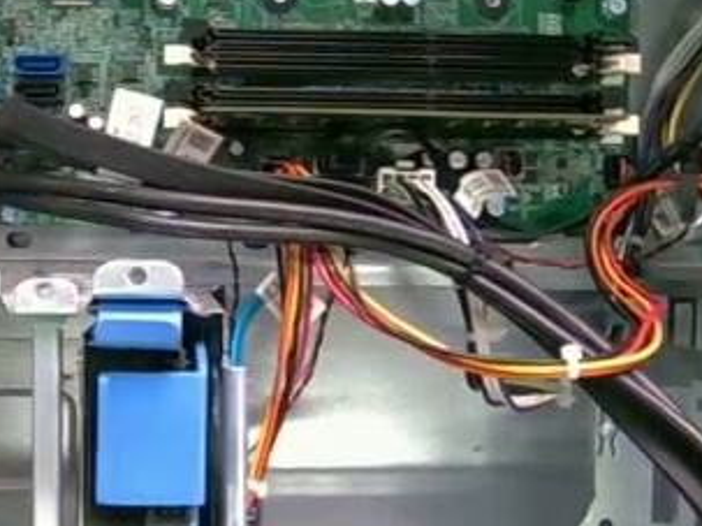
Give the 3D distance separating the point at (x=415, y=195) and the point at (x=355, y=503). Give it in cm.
Estimated: 12.1 centimetres.

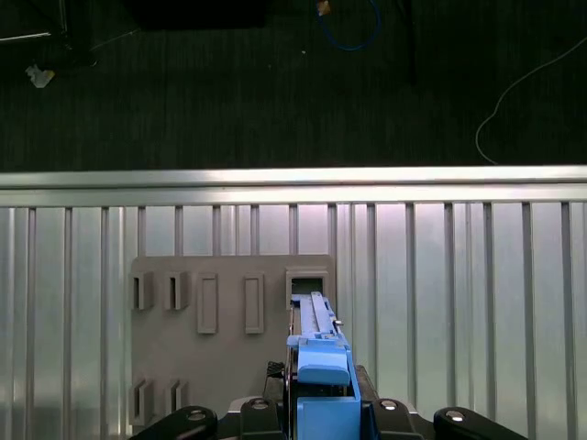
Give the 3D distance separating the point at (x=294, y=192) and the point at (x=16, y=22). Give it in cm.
Estimated: 144.4 centimetres.

